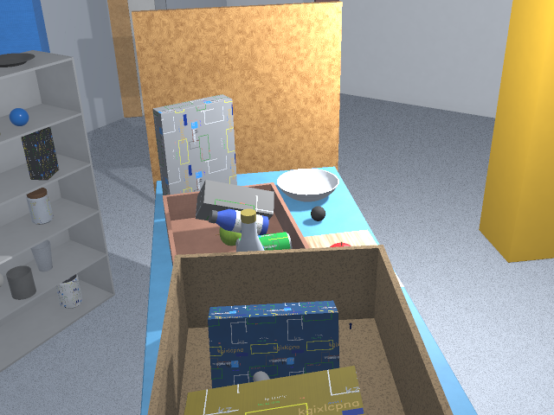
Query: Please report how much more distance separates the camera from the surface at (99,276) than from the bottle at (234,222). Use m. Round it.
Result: About 1.1 metres.
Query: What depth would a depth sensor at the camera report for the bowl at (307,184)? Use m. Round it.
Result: I'd estimate 1.8 metres.
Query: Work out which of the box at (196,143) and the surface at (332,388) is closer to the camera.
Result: The surface at (332,388) is nearer.
